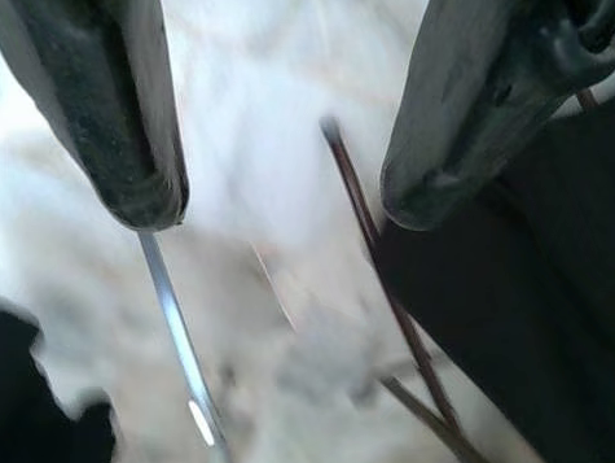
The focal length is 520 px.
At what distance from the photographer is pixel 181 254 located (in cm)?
83.5

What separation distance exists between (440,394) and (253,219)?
0.39 m

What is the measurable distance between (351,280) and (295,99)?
13.88 inches

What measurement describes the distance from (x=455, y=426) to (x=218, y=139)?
0.50 meters

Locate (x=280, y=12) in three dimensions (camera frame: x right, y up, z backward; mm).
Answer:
(-37, 294, -700)

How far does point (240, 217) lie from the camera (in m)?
0.83

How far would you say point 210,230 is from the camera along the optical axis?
0.83 meters

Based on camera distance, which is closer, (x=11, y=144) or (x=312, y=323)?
(x=11, y=144)

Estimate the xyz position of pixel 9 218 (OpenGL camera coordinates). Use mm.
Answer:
(-441, 19, -737)

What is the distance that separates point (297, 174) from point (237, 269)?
0.631ft

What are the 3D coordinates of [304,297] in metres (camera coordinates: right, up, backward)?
(-0.005, -0.121, -0.940)

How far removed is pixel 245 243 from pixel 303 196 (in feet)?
0.41

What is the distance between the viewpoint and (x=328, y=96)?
0.78 m

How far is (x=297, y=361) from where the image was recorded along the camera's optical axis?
101.8 cm

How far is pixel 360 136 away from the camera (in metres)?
0.82

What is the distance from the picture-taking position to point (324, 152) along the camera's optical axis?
0.82 m

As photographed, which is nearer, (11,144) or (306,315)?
(11,144)

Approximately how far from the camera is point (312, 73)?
75.3 centimetres

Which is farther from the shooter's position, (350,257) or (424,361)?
(350,257)

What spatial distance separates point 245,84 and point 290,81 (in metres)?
0.07

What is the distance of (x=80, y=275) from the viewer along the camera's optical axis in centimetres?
80.7
